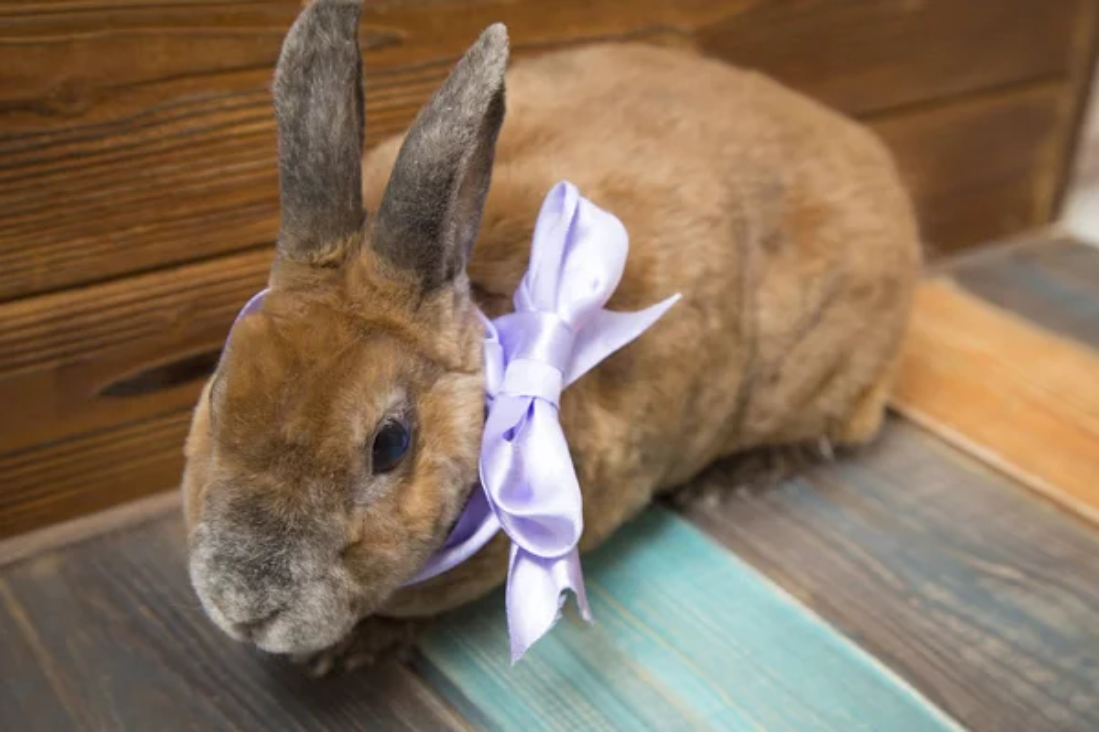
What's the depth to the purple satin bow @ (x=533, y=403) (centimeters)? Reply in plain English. From the viewpoint of this photo, the purple satin bow @ (x=533, y=403) is 54.8 centimeters away.
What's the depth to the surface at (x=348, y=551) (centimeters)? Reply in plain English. From the viewpoint of this photo, the surface at (x=348, y=551) is 52.5 centimeters away.
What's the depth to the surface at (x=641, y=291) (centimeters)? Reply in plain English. From the viewpoint of this photo, the surface at (x=641, y=291) is 61.0 centimeters away.
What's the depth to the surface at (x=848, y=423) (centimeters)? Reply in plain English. From the viewpoint of this photo, the surface at (x=848, y=423) is 71.8 centimeters away.
